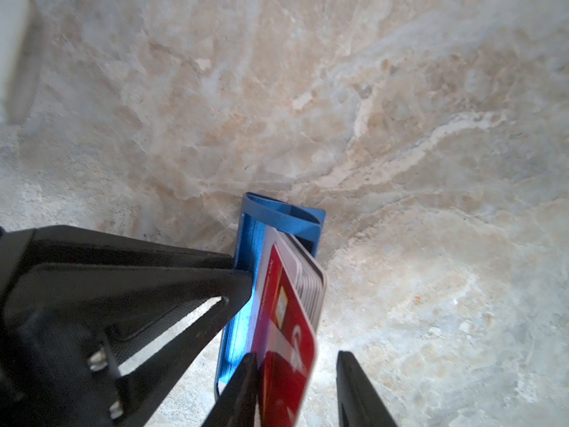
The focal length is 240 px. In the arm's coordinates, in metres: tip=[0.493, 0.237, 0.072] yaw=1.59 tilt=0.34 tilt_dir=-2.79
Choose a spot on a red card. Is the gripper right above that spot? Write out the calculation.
Red card: at (285, 333)
Going straight down, the gripper lands at: (294, 368)
Error right in the picture ~ -0.002 m
Error up in the picture ~ 0.020 m
Picture right, in the arm's axes = (cos(yaw), sin(yaw)) = (cos(1.59), sin(1.59)) = (-0.019, 1.000)
Picture up, in the arm's axes = (-sin(yaw), cos(yaw)) = (-1.000, -0.019)
Move = error right * picture right + error up * picture up = -0.002 * (-0.019, 1.000) + 0.020 * (-1.000, -0.019) = (-0.020, -0.002) m
Target = tip + move = (0.493, 0.237) + (-0.020, -0.002) = (0.473, 0.235) m
Length of the move = sqrt((-0.020)**2 + (-0.002)**2) = 0.02010 m
Lined up (within 0.02 m)? 0.02010 >= 0.02, so no
